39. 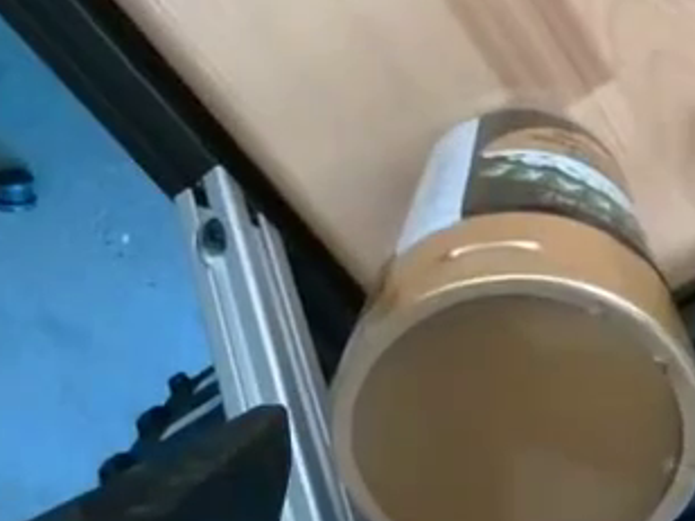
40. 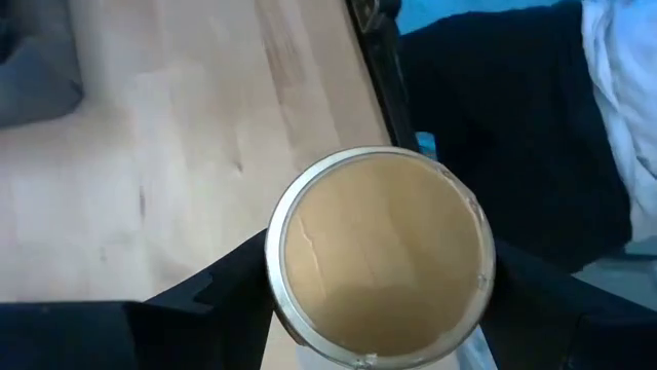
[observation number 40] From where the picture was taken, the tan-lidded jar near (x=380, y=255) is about 8.4 cm away.
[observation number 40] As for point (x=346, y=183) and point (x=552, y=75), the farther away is point (x=552, y=75).
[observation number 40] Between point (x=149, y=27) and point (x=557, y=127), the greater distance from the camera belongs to point (x=557, y=127).
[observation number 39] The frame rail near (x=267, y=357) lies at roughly 19.0 cm from the camera.
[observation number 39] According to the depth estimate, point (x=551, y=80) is 19.4 cm from the camera.
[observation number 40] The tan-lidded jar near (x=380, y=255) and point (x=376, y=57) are 29.5 cm apart.
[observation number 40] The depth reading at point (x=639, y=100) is 43.7 cm.
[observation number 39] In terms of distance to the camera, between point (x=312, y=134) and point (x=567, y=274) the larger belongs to point (x=312, y=134).
